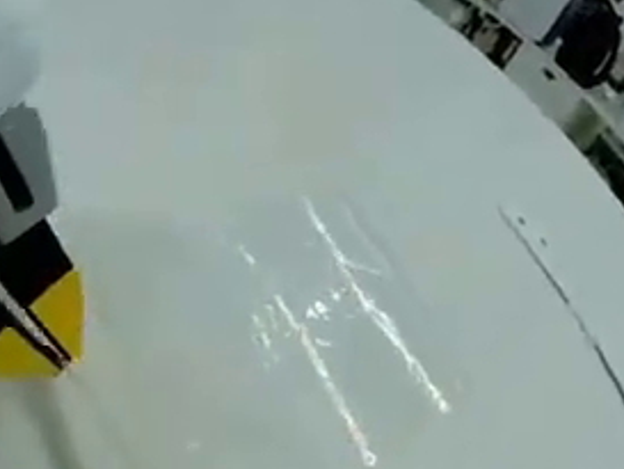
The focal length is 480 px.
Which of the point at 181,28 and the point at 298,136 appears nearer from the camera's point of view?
the point at 298,136

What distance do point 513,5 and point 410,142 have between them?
1939 mm

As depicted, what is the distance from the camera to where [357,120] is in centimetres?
47.7

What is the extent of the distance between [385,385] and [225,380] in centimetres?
9.9

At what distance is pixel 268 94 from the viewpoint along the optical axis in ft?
1.403

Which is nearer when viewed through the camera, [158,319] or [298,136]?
[158,319]

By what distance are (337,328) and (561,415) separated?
22.5cm

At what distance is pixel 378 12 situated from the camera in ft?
2.817

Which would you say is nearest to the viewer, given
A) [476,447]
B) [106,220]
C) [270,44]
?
[106,220]

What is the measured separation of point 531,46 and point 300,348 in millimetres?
2193

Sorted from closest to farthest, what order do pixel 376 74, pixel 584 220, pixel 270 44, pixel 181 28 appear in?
1. pixel 181 28
2. pixel 270 44
3. pixel 376 74
4. pixel 584 220

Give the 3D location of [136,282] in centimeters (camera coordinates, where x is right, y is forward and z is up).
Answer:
(-9.0, 23.5, -2.4)

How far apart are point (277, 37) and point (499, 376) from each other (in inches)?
16.87

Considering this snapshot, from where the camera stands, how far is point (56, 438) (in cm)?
16.5

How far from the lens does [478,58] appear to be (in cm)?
103.8

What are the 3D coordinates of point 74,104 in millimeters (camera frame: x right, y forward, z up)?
(-162, 303, 96)

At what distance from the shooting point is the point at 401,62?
685mm

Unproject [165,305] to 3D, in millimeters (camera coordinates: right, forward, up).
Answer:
(-74, 235, -36)

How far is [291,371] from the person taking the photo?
24.6cm

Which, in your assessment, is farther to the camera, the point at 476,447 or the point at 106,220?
the point at 476,447

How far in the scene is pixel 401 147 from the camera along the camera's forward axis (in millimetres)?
481

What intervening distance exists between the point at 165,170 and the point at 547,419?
13.33 inches

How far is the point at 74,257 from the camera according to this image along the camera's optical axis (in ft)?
0.739
